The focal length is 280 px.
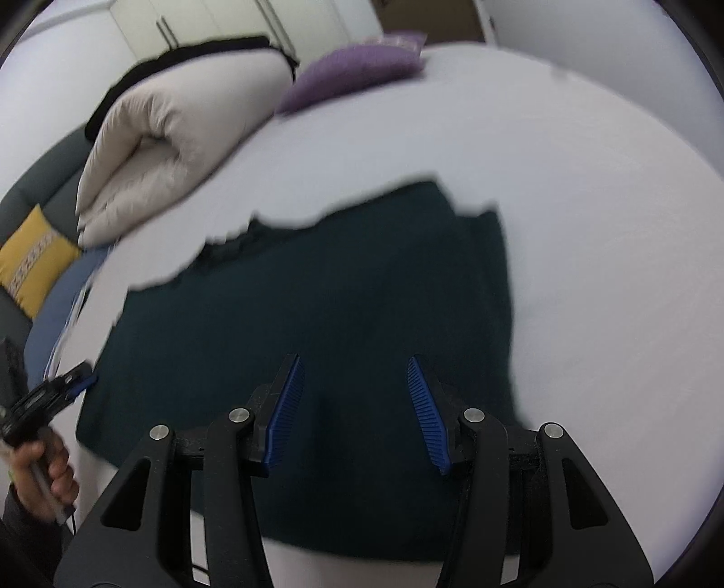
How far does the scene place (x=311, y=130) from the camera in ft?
1.510

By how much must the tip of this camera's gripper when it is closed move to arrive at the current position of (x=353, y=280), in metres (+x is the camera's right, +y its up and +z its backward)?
(-0.001, 0.043, -0.037)

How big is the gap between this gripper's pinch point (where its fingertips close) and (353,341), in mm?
23

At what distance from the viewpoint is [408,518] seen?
93mm

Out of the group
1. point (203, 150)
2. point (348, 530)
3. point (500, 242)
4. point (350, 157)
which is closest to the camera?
point (348, 530)

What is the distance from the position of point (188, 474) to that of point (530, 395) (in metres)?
0.147

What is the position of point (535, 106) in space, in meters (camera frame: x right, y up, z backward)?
(0.242, 0.246, -0.253)

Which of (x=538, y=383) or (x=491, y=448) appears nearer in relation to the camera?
(x=491, y=448)

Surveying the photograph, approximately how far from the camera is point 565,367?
0.109 metres

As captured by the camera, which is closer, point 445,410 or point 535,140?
point 445,410

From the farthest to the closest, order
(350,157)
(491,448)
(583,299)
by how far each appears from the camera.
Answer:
(350,157), (583,299), (491,448)

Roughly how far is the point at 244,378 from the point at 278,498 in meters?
0.075

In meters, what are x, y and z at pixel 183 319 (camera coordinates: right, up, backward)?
(-0.152, -0.025, -0.216)

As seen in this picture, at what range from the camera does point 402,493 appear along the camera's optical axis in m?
0.102

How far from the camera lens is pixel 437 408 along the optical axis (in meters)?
0.080

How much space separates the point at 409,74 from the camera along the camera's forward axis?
1.533 feet

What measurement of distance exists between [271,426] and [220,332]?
134mm

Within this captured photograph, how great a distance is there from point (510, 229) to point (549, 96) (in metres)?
0.316

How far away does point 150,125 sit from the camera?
15.55 inches

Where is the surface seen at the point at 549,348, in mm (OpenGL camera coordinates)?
(103, -30, -119)

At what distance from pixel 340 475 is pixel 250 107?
0.811 metres

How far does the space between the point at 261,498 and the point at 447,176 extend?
28.0cm

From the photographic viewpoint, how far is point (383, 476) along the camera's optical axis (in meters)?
0.111

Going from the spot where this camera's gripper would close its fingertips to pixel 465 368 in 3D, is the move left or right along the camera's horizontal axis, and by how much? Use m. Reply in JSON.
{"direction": "right", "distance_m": 0.051}

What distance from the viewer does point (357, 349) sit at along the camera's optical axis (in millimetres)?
147

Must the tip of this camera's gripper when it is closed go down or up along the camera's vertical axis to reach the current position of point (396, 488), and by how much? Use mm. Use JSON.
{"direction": "down", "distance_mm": 55}
